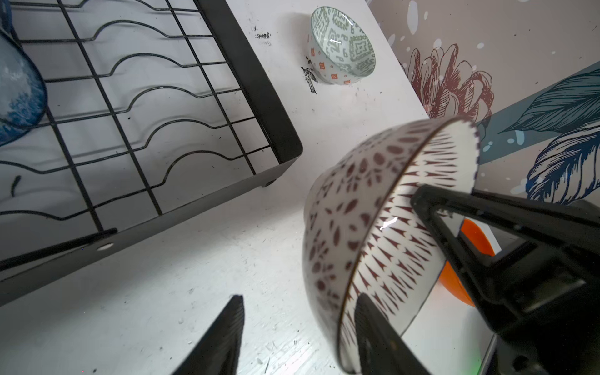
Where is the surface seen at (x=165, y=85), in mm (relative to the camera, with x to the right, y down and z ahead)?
(-140, -96, 220)

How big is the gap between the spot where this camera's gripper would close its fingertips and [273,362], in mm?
152

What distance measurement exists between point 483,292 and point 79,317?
10.45 inches

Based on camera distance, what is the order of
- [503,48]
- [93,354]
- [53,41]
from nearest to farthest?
[93,354], [53,41], [503,48]

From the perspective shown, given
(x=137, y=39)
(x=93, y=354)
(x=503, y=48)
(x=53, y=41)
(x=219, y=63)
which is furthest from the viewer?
(x=503, y=48)

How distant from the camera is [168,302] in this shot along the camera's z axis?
178mm

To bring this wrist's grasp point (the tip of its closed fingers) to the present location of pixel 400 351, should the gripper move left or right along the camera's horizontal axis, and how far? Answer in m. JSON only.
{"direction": "right", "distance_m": 0.031}

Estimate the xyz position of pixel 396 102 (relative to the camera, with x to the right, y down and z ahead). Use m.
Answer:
(0.202, -0.156, 0.436)

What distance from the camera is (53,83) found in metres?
0.179

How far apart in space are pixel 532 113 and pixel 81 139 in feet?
2.208

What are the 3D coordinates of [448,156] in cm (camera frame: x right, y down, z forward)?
(8.1, -1.3, 11.4)

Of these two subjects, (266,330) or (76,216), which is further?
(266,330)

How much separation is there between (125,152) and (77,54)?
10.0cm

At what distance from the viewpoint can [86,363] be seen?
14.8cm

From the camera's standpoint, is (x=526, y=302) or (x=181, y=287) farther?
(x=181, y=287)

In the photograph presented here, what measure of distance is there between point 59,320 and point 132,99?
17.5cm

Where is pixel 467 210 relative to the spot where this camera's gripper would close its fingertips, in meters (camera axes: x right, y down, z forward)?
(0.095, -0.037, 0.024)

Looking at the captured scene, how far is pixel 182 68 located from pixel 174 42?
0.032 metres

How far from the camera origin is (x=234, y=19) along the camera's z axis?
0.676ft

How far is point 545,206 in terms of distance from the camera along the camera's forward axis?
0.112 meters

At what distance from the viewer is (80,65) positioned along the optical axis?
0.623 ft

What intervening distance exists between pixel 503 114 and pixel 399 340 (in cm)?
56.3

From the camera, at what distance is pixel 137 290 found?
0.172m

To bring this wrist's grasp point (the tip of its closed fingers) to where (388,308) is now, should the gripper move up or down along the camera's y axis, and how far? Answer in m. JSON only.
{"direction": "down", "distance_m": 0.023}

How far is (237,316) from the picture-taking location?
8.5 cm

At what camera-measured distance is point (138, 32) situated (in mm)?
221

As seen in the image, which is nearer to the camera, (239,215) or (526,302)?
(526,302)
